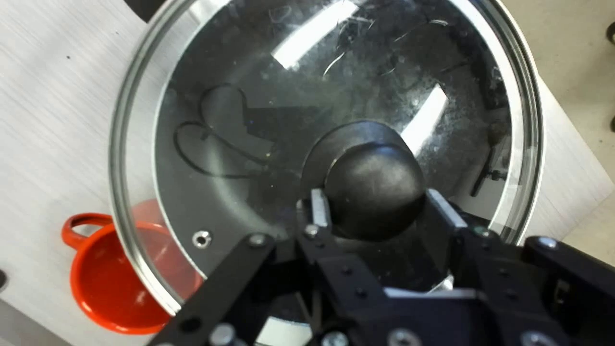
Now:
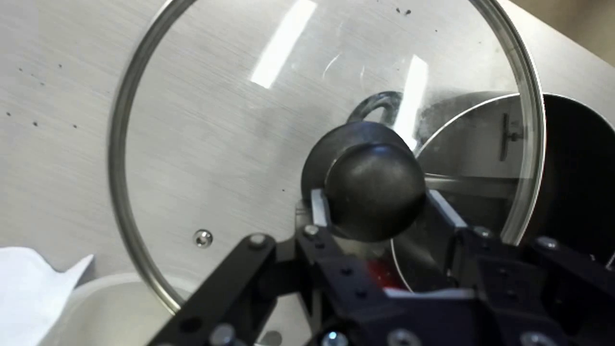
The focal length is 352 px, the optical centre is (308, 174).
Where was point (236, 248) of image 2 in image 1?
on the gripper
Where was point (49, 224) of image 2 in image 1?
out of view
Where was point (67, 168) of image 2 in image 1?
out of view
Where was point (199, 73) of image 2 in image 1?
out of view
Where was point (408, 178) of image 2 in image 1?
moved
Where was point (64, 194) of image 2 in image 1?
out of view
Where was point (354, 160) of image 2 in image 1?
moved
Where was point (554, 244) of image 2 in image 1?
on the gripper
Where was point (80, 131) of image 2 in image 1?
out of view
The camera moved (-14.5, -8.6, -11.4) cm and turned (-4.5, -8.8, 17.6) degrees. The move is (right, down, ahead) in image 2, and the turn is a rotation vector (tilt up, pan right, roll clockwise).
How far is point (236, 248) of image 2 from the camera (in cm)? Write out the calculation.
Match in image 1: it moves with the camera, so can't triangulate
Depth ≈ 11.4 cm
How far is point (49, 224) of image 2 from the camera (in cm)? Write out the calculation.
Match in image 1: out of view, so can't triangulate
Depth ≈ 42.0 cm
